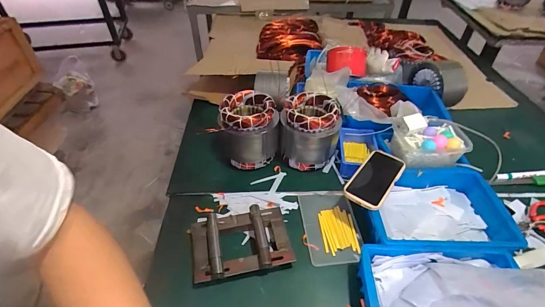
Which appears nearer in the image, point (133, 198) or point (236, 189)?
point (236, 189)

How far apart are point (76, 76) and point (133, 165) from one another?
0.92 m

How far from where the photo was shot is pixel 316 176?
791mm

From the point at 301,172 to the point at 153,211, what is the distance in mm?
1281

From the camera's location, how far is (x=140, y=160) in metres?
2.09

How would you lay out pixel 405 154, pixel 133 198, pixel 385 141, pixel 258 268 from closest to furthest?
pixel 258 268 → pixel 405 154 → pixel 385 141 → pixel 133 198

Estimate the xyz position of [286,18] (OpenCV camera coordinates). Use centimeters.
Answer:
(7.3, -68.6, 152.1)

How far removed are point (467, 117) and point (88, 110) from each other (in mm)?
2518

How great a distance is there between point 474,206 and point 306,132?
0.42m

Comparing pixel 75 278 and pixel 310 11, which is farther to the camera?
pixel 310 11

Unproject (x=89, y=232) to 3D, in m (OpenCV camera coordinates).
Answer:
(-0.202, 0.087, 0.332)

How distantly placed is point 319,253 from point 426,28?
1.25m

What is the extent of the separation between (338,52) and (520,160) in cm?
61.2

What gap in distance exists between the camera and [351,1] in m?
1.62

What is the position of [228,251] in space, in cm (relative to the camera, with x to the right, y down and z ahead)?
(-9.6, 21.1, 64.6)

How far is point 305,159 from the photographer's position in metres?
0.77

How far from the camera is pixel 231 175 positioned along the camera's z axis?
79.1 cm

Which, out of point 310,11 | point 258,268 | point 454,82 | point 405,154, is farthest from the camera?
point 310,11

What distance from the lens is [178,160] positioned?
0.82 m

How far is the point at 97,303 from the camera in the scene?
30.3cm

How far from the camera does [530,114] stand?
1.04m

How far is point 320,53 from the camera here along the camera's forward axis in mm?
1111
